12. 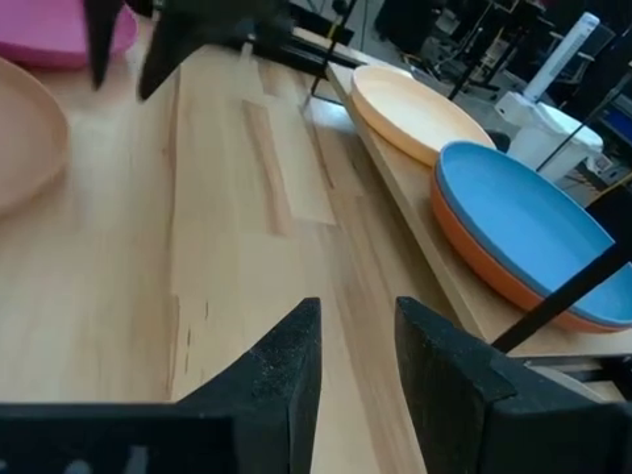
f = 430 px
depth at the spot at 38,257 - 23 centimeters
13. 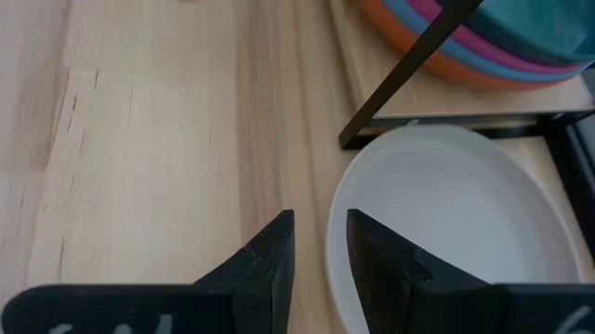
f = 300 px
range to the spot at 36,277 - 16 centimeters
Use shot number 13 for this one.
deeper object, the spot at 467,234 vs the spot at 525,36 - The spot at 467,234
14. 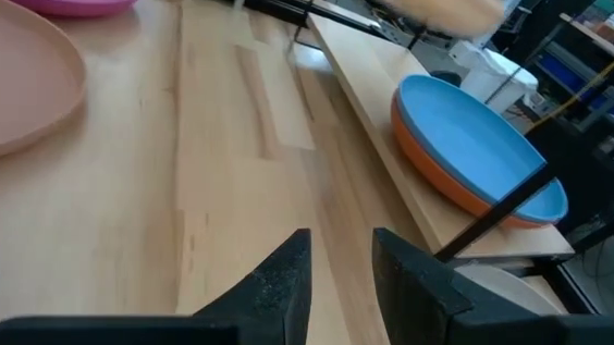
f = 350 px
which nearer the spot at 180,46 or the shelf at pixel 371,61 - The spot at 180,46
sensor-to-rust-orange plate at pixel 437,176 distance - 29 centimeters
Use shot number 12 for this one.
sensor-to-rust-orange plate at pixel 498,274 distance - 28 centimeters
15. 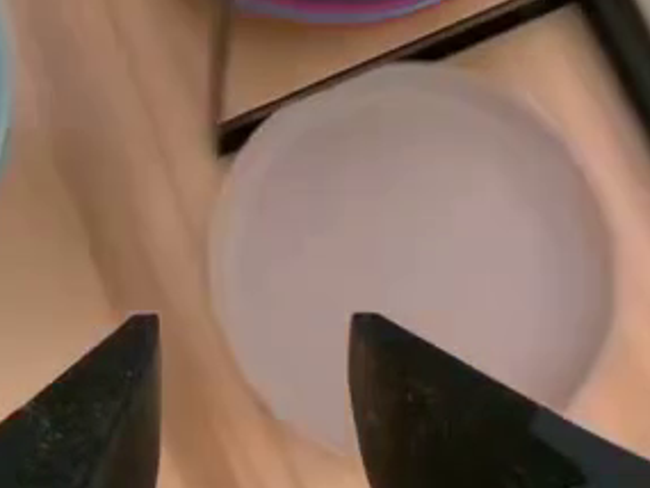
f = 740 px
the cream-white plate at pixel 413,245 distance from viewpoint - 37 centimeters
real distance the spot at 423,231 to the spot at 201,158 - 11 centimeters
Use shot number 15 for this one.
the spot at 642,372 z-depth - 38 centimeters
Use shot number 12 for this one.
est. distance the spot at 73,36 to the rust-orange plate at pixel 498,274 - 42 centimeters
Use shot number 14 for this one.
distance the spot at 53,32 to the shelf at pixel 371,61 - 35 centimeters
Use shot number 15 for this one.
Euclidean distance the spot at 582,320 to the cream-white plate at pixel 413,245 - 9 centimeters
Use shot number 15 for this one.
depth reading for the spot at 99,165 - 35 centimeters
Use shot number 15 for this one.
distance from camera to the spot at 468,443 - 7 centimeters
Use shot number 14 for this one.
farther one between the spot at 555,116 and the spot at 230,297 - The spot at 555,116
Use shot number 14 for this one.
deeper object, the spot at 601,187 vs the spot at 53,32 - The spot at 601,187
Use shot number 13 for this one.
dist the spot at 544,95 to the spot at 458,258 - 14 centimeters
